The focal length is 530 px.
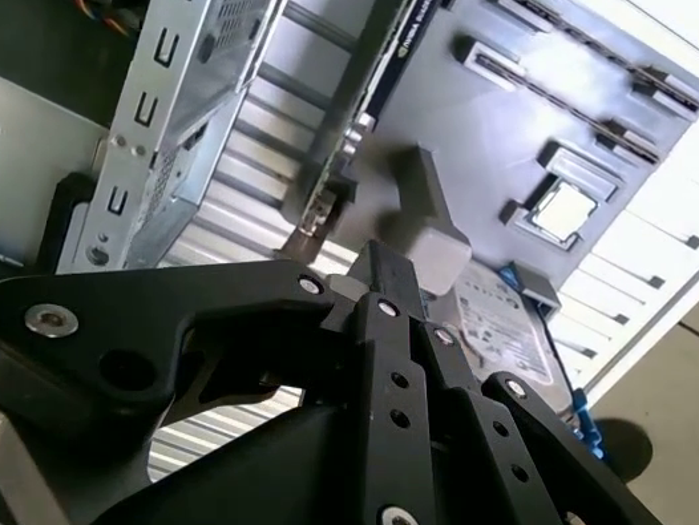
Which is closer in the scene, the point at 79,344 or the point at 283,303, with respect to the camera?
the point at 79,344

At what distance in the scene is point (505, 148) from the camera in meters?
0.348

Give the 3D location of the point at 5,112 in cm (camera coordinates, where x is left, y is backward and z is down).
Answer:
(12.7, -19.8, -5.5)

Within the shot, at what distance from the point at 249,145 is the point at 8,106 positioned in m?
0.174

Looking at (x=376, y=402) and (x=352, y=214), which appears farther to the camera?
(x=352, y=214)

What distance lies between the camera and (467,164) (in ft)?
1.161

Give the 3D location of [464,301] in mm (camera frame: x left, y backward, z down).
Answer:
(-72, -325, 24)

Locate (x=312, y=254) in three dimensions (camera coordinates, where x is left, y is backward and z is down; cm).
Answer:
(1.9, -27.6, -0.4)

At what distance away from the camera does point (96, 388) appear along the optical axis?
0.064m

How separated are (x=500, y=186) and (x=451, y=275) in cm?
14.5

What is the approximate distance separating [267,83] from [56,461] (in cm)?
31.0

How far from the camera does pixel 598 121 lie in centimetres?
33.7

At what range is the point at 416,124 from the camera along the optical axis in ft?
1.122

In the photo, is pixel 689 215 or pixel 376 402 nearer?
pixel 376 402

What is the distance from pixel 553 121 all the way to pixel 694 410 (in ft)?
5.228

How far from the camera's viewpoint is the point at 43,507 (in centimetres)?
6.2

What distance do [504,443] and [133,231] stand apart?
171 millimetres

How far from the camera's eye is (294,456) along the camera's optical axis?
0.239ft

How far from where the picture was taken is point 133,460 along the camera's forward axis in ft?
0.228

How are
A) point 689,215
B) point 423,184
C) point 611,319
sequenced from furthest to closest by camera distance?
point 611,319 → point 689,215 → point 423,184

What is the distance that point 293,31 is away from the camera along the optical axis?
1.067ft

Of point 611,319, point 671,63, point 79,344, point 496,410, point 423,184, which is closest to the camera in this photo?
point 79,344

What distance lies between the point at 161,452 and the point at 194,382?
0.481 m
